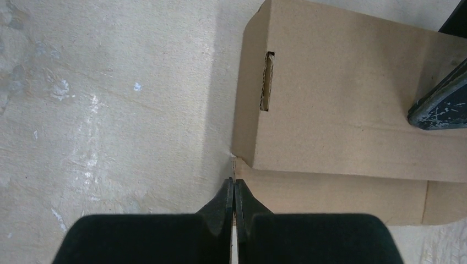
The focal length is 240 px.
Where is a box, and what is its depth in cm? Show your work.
Location: (339, 66)
Edges: (348, 175), (358, 14)
Size in pixels = √((358 − 348)² + (175 − 14)²) = 161 px
True size ≈ 8.9 cm
Distance = focal length × true size ÷ size in pixels = 240 × 8.9 ÷ 161 = 13.3 cm
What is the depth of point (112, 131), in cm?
15.4
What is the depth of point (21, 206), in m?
0.147
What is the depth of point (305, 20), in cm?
12.3
